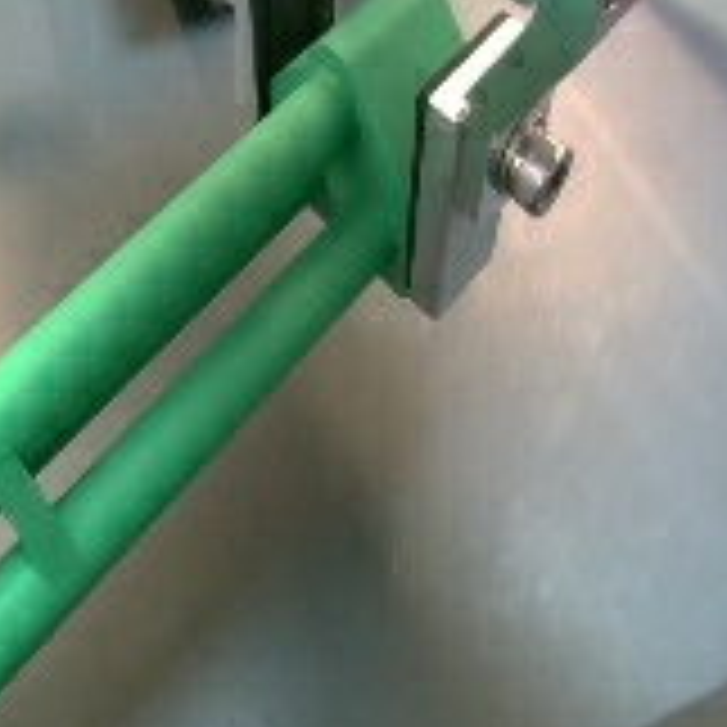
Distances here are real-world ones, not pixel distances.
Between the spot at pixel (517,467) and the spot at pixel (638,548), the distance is 3.0 centimeters.
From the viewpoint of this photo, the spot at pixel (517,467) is 17.1 centimeters away.
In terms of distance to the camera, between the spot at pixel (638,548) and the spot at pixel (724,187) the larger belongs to the spot at pixel (724,187).
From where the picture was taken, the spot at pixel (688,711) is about 14.6 centimeters away.
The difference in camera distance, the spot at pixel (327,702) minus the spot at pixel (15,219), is -5.6 centimeters.
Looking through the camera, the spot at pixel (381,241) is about 13.9 centimeters away.
